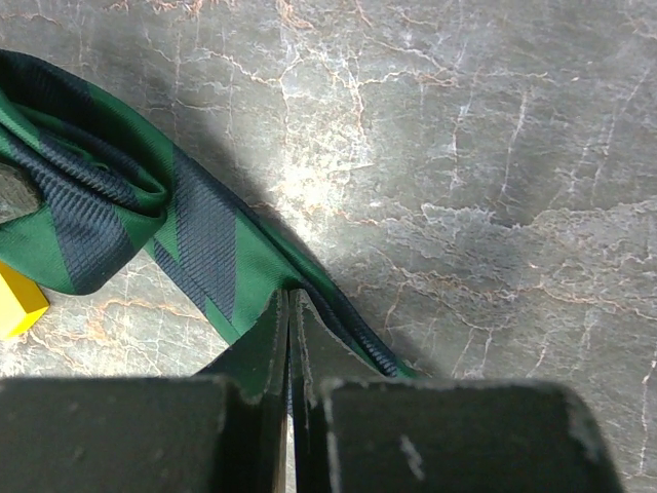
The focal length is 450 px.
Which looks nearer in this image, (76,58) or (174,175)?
(174,175)

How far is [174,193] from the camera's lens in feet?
0.474

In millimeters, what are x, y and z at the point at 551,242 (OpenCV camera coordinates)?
(62, -1, 128)

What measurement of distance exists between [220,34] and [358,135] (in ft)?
0.192

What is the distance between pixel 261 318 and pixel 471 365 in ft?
0.232

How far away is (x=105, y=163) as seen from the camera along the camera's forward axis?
0.125m

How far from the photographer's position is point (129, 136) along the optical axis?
0.134m

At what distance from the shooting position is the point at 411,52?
12.9 centimetres

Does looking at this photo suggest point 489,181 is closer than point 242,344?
No

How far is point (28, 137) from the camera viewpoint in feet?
0.357

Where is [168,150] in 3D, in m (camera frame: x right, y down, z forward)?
(-0.051, -0.031, 0.139)

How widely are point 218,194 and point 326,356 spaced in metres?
0.078

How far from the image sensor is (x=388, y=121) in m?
0.135

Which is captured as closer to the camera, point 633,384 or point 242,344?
point 242,344

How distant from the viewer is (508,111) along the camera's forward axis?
0.409 ft

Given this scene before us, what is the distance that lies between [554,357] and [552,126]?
0.215 ft

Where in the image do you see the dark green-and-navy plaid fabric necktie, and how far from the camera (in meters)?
(98,200), 0.120 meters

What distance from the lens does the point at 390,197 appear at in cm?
13.9
